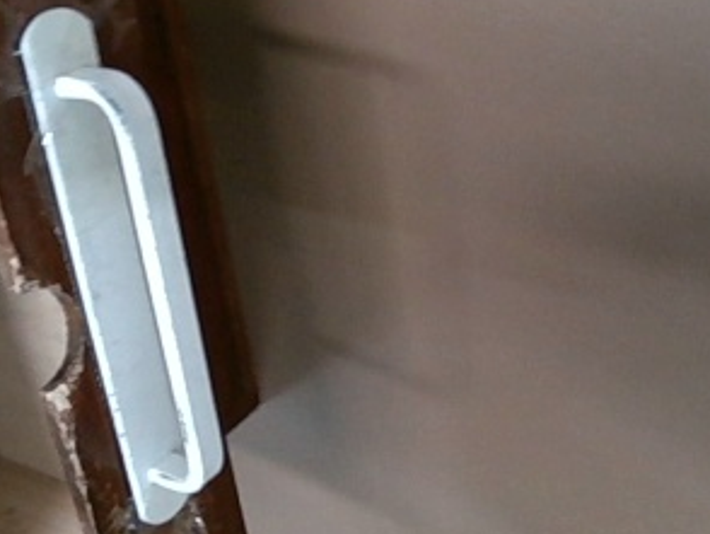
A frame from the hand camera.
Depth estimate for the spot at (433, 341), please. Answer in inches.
19.1 inches
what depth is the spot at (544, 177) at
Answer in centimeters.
40.3 centimeters
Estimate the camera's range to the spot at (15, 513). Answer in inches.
17.5 inches
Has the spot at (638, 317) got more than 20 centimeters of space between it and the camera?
yep
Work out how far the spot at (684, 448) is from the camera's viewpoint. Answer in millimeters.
427 millimeters
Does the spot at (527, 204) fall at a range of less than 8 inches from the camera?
nope
